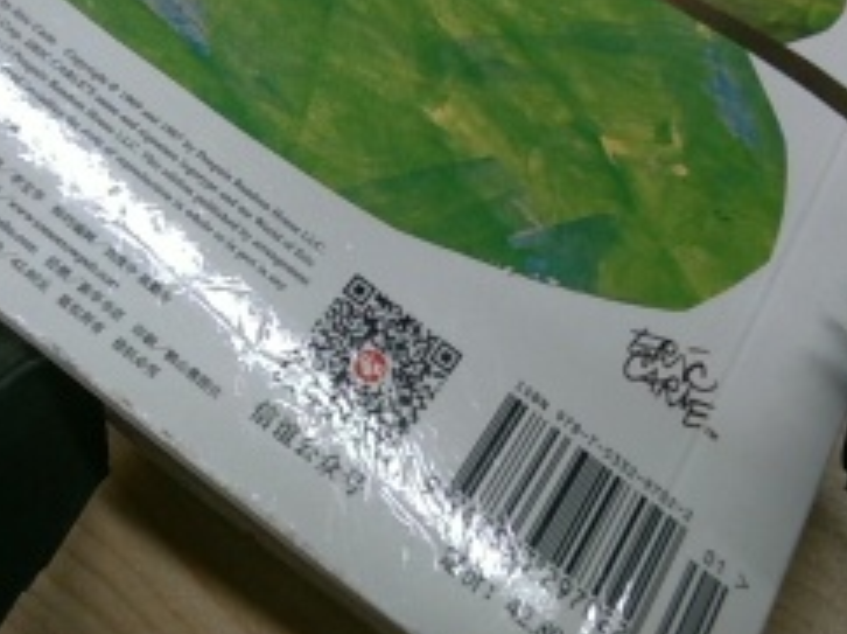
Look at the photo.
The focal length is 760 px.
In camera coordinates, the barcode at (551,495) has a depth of 7.3 cm.
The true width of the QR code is 1.3 cm.
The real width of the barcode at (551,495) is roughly 1.1 cm.
